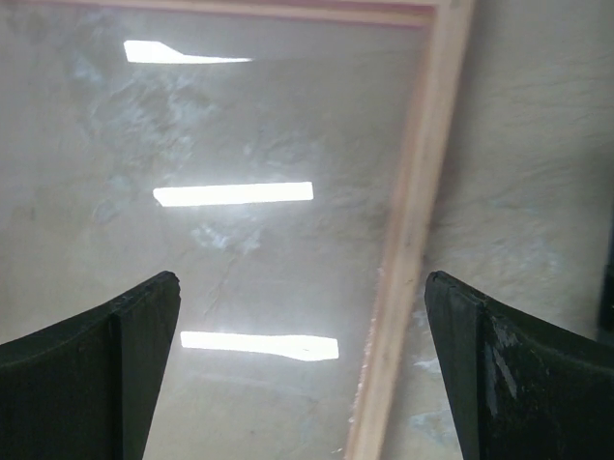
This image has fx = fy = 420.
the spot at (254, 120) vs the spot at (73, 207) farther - the spot at (73, 207)
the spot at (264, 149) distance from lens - 9.4 inches
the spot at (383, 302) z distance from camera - 9.3 inches
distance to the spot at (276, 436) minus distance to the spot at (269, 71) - 1.5 inches
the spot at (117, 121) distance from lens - 10.3 inches
